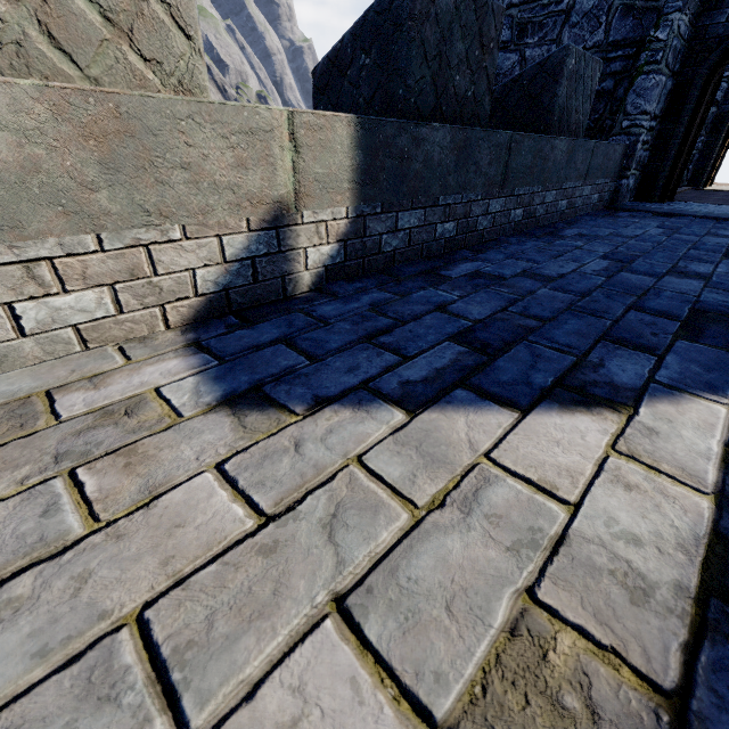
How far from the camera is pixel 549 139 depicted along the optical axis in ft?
14.1

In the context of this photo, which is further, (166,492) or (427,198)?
(427,198)

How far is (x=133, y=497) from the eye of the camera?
1044mm

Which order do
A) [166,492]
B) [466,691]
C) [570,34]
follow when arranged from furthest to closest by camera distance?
[570,34] > [166,492] > [466,691]

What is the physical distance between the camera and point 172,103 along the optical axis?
162 centimetres

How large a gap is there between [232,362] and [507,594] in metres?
1.37

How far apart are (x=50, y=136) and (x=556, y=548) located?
7.21 ft

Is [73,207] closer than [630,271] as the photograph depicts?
Yes

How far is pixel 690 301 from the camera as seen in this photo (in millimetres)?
2480

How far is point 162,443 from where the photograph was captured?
123 cm

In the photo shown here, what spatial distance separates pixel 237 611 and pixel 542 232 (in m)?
5.19

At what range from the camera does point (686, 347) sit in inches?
75.2

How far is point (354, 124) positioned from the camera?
2.33 meters

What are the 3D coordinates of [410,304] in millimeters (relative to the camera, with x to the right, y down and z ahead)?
(300, -388, 2367)

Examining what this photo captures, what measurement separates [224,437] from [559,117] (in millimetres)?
5926

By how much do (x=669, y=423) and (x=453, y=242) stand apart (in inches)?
108

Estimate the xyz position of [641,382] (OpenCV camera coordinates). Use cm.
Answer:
(124, 8, 162)

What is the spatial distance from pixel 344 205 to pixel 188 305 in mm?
1237

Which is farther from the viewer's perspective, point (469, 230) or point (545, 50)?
point (545, 50)

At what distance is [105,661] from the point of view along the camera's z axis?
0.70 m

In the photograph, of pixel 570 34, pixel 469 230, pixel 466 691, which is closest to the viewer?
pixel 466 691

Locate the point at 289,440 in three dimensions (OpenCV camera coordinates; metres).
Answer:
(-0.25, 0.26, 1.24)

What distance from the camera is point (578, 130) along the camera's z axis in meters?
5.43
